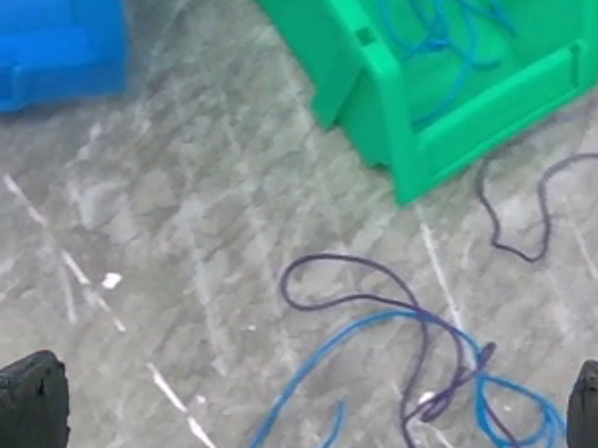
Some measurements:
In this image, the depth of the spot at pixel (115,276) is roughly three hundred fifty-four millimetres.
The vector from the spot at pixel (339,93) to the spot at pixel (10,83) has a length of one hundred twenty-eight millimetres.
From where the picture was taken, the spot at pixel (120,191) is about three hundred sixty-five millimetres away.
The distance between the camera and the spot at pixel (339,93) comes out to three hundred fifty-eight millimetres.
